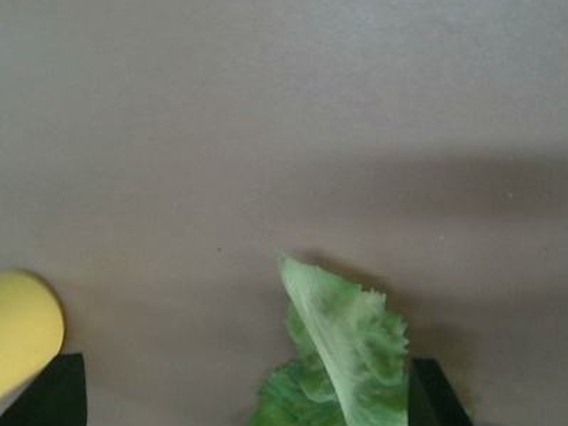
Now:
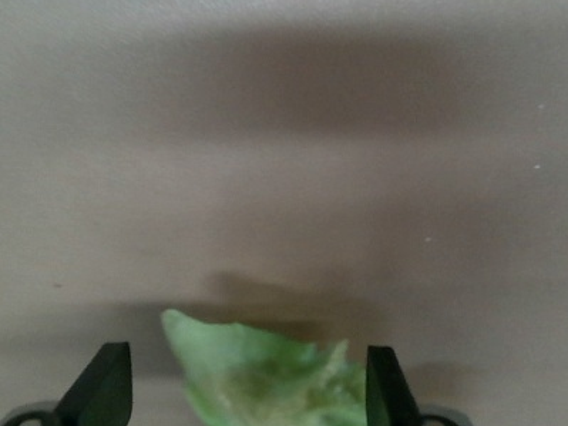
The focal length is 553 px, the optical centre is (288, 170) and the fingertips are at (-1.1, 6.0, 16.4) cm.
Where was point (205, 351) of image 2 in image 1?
[299, 281]
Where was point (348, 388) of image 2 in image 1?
[383, 324]
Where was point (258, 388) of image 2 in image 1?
[326, 307]
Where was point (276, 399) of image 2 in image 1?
[337, 317]
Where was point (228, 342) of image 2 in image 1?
[312, 277]
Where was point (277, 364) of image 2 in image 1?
[339, 296]
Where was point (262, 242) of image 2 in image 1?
[341, 230]
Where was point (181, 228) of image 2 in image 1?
[293, 217]
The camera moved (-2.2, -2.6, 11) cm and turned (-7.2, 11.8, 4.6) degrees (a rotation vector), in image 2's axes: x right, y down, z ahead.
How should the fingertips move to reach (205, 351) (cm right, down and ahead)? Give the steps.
Same point in image 1: (299, 281)
Lens distortion: small
Without the rotation = (299, 281) rotated by (7.2, -11.8, -4.6) degrees = (191, 214)
Parallax in y = 214 − 351 = -137 px
Pixels from centre = 214 − 170 = 44 px
Depth = (focal length × move down − pixels from centre × move ahead) / parallax = (553 × (-2.6) − 44 × 11) / (-137) = (-1437.8 − 484) / (-137) = -1921.8 / (-137) = 14.0 cm
Right of the camera = (x − centre x) × depth / focal length = (205 − 288) × 14.0 / 553 = -2.1 cm
Down from the camera = (y − centre y) × depth / focal length = (351 − 170) × 14.0 / 553 = 4.6 cm
From the fingertips = (right, down, depth) − fingertips = (-2.1, 4.6, 14.0) − (-1.1, 6.0, 16.4) = (-1.0, -1.4, -2.4) cm
Would closing now pinch that exact spot? maybe
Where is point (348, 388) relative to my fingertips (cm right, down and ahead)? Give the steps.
Same point in image 1: (383, 324)
Lens distortion: small
Without the rotation = (383, 324) rotated by (7.2, -11.8, -4.6) degrees = (276, 246)
Parallax in y = 246 − 388 = -142 px
Pixels from centre = 246 − 170 = 76 px
Depth = (focal length × move down − pixels from centre × move ahead) / parallax = (553 × (-2.6) − 76 × 11) / (-142) = (-1437.8 − 836) / (-142) = -2273.8 / (-142) = 16.0 cm
Right of the camera = (x − centre x) × depth / focal length = (348 − 288) × 16.0 / 553 = 1.7 cm
Down from the camera = (y − centre y) × depth / focal length = (388 − 170) × 16.0 / 553 = 6.3 cm
From the fingertips = (right, down, depth) − fingertips = (1.7, 6.3, 16.0) − (-1.1, 6.0, 16.4) = (2.8, 0.3, -0.4) cm
Would closing now pinch that exact spot? maybe
